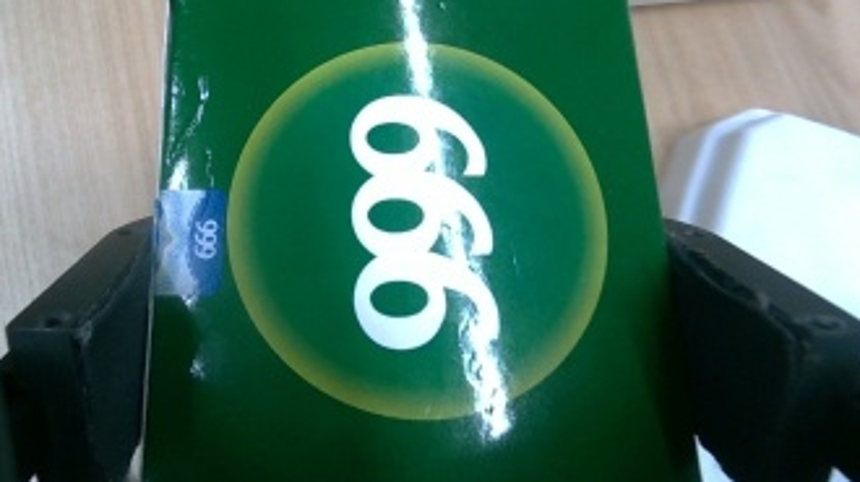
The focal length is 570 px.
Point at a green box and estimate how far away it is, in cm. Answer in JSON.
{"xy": [415, 368], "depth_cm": 7.9}
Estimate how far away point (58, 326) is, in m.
0.063
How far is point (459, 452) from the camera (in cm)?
7.8
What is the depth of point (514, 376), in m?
0.080
